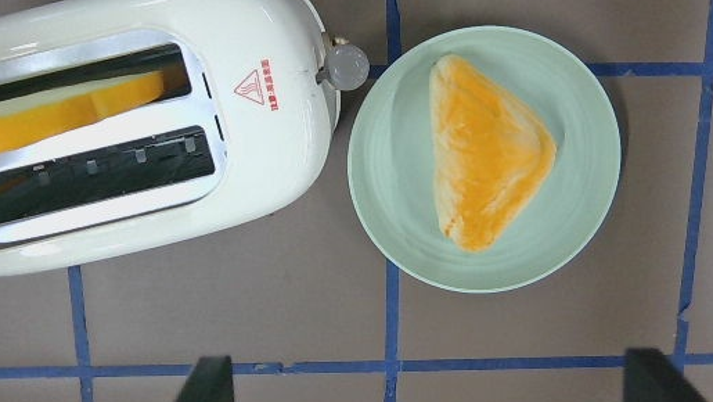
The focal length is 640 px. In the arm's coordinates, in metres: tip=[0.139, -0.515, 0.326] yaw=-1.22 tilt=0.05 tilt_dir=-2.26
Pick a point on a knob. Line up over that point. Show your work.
Knob: pixel (348, 71)
Where the gripper would land: (382, 152)
Offset right in the picture ≈ -0.021 m
Offset up in the picture ≈ 0.066 m
Picture right, in the arm's axes = (cos(yaw), sin(yaw)) = (cos(-1.22), sin(-1.22)) = (0.344, -0.939)
Picture up, in the arm's axes = (-sin(yaw), cos(yaw)) = (0.939, 0.344)
Move = offset right · picture right + offset up · picture up = -0.021 · (0.344, -0.939) + 0.066 · (0.939, 0.344) = (0.055, 0.042) m
New position = tip + move = (0.139, -0.515) + (0.055, 0.042) = (0.194, -0.473) m
Distance to move = √(0.055² + 0.042²) = 0.069 m
Lined up already (within 0.02 m)? 0.069 ≥ 0.02, so no
